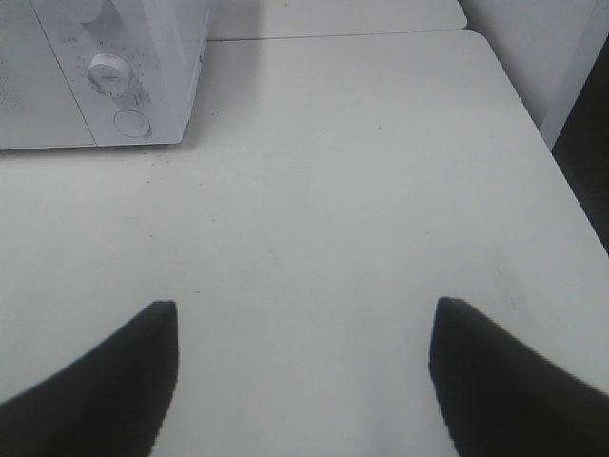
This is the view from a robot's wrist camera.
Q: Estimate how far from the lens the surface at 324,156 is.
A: 524 millimetres
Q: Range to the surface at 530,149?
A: 523 millimetres
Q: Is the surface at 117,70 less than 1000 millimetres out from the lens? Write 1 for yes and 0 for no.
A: 1
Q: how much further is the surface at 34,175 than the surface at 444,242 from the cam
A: 75 millimetres
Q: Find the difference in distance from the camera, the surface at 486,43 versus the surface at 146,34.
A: 244 millimetres
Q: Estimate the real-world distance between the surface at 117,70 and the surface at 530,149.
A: 430 millimetres
